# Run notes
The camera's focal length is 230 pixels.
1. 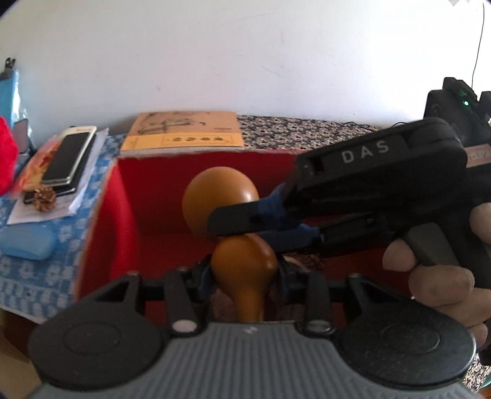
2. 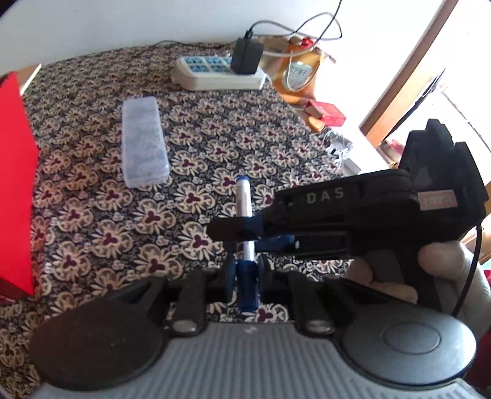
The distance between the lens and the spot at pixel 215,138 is 30.4 cm.
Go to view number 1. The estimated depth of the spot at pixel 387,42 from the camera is 46.4 cm.
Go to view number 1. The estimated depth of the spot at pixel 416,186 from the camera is 8.0 cm.
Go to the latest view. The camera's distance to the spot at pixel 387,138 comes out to 156.1 cm.
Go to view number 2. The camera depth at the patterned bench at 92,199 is 19.8 cm.
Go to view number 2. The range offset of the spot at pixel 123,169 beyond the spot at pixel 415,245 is 9.8 cm.
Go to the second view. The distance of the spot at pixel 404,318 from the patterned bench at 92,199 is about 26.5 cm.
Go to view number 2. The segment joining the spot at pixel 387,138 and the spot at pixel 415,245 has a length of 184.1 cm.
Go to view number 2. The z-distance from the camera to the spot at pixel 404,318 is 5.4 cm.
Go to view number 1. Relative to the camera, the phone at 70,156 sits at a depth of 35.4 cm.
